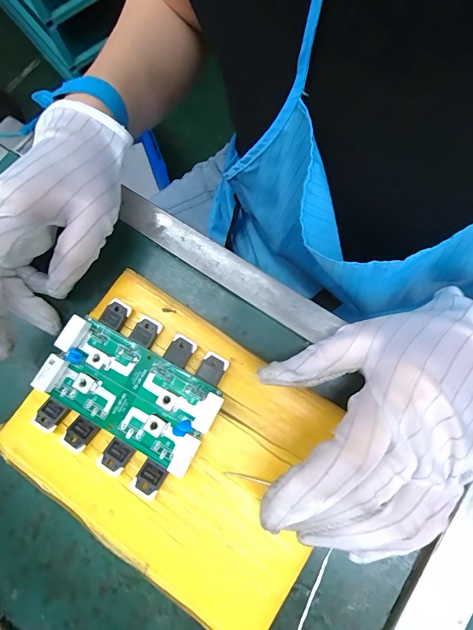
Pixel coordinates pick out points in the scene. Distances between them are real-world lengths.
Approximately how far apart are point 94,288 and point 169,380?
0.100m

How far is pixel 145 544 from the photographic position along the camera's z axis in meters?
0.203

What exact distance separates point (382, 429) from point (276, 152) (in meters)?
0.171

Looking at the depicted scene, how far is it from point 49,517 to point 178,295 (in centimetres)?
16.5

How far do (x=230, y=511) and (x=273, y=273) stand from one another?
267 millimetres

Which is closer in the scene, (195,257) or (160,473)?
(160,473)

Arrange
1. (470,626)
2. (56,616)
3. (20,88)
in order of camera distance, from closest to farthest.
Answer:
1. (470,626)
2. (56,616)
3. (20,88)

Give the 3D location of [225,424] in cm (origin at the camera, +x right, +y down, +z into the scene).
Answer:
(-0.7, 6.8, 21.8)

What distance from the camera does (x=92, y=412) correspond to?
8.56 inches

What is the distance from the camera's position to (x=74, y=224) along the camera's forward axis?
217 millimetres

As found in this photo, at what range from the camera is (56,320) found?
24.4cm

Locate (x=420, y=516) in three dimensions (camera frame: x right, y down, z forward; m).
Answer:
(0.084, 0.093, 0.163)

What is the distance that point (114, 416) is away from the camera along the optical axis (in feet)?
0.709

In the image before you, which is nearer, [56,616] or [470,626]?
[470,626]

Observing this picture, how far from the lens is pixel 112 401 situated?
218mm

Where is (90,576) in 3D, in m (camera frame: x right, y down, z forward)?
(-0.089, 0.160, 0.216)

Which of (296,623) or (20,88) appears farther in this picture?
(20,88)

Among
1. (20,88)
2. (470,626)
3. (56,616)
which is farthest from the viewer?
(20,88)

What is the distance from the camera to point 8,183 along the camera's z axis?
20.2cm

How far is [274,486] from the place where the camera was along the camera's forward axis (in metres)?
0.165

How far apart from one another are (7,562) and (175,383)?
6.05 inches

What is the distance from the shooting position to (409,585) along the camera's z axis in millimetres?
201

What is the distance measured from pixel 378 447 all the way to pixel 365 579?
0.106 meters
